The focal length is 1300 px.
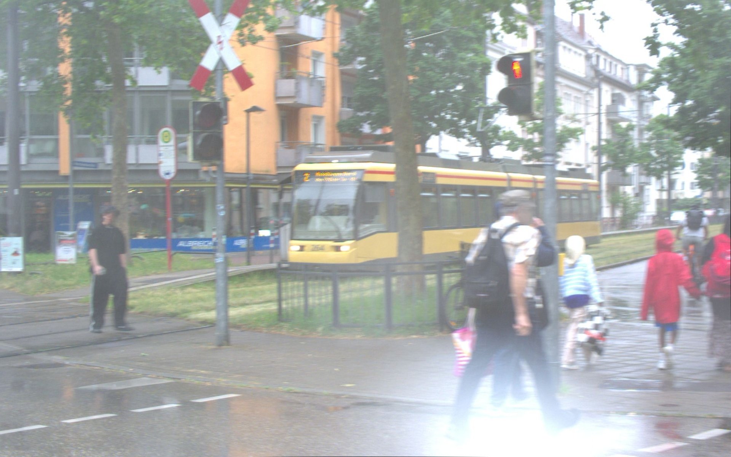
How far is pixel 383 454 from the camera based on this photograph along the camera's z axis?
8617 mm

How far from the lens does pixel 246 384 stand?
12.7m

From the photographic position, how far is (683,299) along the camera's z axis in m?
12.9

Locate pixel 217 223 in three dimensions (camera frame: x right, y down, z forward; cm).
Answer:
(-535, 0, 4802)

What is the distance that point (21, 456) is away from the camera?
885cm

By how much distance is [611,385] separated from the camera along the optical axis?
40.2 ft

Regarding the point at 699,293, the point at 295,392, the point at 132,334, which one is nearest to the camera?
the point at 295,392

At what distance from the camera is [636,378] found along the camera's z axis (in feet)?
42.0

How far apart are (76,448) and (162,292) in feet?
61.0

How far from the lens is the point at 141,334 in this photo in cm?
1869

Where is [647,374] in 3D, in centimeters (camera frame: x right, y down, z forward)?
(285, 150, 1309)

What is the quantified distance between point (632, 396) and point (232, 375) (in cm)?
416

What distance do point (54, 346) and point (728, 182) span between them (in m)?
9.65

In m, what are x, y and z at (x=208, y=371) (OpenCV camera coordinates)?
(-1.67, 1.58, 14.11)

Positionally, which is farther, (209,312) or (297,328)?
(209,312)

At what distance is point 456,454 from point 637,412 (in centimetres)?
254

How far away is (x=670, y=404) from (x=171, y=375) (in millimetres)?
5294

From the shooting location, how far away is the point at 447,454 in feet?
28.2

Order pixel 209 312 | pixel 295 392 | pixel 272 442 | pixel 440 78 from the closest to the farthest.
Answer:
1. pixel 272 442
2. pixel 295 392
3. pixel 209 312
4. pixel 440 78

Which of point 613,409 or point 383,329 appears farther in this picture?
point 383,329

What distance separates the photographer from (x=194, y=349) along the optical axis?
16.1 m

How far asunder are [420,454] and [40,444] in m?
2.86

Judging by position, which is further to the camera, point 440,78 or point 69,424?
point 440,78
